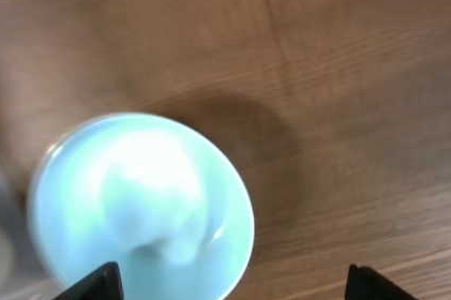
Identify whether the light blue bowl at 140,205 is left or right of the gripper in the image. Left.
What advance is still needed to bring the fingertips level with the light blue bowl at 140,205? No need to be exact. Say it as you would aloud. Twelve centimetres.
